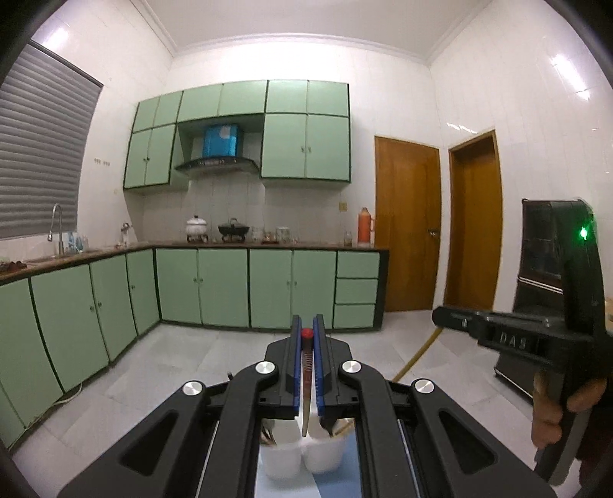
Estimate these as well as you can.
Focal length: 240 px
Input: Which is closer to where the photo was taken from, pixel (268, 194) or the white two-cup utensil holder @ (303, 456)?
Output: the white two-cup utensil holder @ (303, 456)
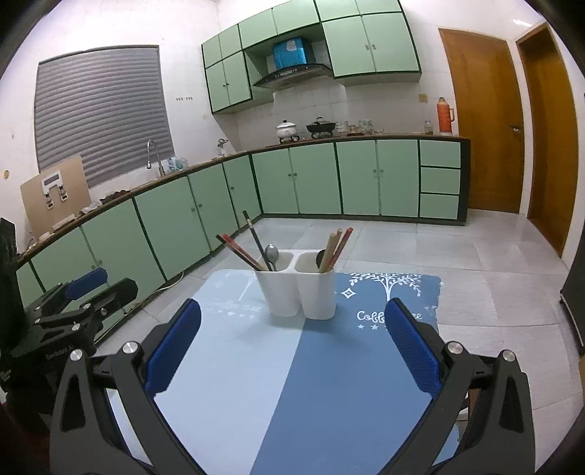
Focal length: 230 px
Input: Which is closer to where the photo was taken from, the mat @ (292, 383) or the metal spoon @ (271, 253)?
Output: the mat
